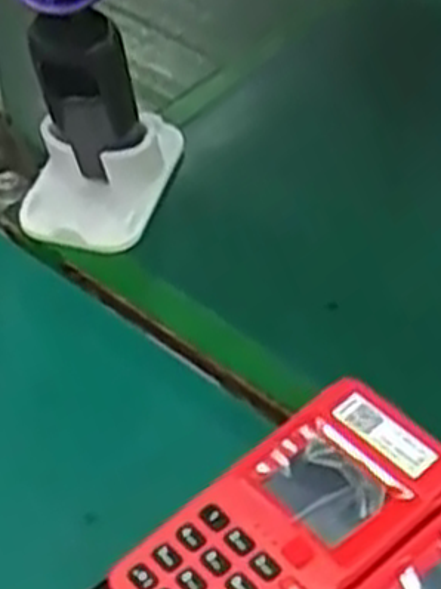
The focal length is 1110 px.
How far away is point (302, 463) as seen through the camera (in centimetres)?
40.2

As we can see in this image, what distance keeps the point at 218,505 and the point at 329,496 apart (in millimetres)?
39

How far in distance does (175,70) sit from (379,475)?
0.385m

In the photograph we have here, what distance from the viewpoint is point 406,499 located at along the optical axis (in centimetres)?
38.9

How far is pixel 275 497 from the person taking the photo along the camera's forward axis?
394 mm

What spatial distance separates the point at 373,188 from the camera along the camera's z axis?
724 millimetres

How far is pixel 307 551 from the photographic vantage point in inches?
14.88

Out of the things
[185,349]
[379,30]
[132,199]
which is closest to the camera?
[185,349]

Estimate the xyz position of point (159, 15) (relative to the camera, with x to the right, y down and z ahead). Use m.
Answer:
(-0.042, -0.185, 0.762)

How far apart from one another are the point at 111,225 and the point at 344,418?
0.172 m

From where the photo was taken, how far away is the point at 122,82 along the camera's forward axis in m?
0.527

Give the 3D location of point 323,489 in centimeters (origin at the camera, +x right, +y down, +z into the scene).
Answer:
(3.7, 7.0, 39.6)

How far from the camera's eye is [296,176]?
685 mm

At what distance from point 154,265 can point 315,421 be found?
0.145 meters

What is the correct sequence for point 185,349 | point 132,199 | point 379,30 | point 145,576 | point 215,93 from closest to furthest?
1. point 145,576
2. point 185,349
3. point 132,199
4. point 215,93
5. point 379,30

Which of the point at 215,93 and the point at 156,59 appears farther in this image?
the point at 156,59

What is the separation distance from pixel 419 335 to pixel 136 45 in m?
0.263

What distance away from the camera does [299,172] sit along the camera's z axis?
0.686 meters

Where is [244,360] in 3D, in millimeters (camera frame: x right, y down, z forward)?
(12, 32, 542)

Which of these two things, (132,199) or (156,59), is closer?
(132,199)

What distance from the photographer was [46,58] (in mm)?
486

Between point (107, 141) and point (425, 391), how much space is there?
1.059 feet

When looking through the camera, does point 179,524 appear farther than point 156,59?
No
